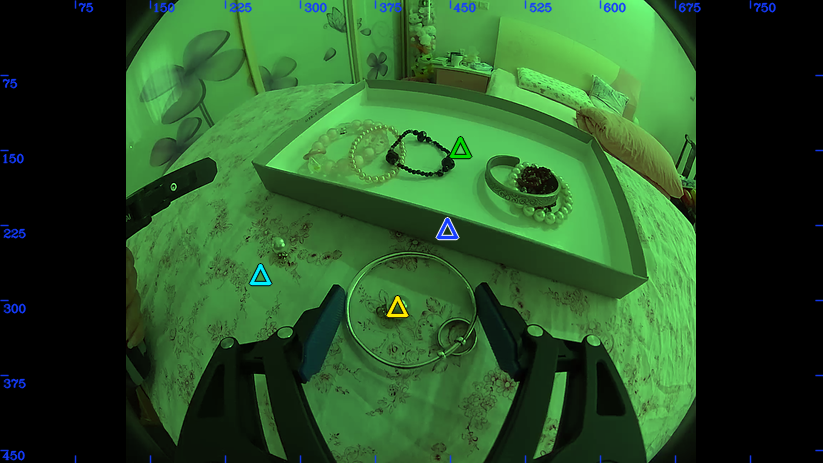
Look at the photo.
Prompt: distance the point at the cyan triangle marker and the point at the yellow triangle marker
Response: Best guess: 10.1 cm.

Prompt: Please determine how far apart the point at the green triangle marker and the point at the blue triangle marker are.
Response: It comes to 12.1 cm.

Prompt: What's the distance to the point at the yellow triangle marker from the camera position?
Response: Estimated at 10.8 cm.

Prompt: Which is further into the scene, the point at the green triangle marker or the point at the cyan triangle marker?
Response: I'd go with the point at the green triangle marker.

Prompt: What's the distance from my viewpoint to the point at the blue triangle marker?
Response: That's 11.9 cm.

